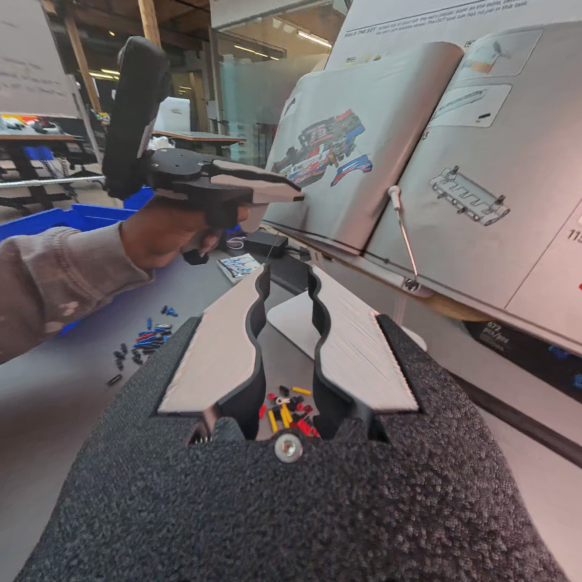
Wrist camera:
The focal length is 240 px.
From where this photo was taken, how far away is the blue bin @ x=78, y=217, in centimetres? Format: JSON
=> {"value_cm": 55.1}
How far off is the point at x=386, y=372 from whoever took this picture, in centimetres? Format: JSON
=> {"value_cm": 7.3}
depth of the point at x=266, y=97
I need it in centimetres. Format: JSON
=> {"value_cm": 459.2}
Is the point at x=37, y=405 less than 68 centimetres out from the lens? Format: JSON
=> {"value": true}
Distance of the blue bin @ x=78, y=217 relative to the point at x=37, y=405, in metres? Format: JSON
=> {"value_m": 0.447}
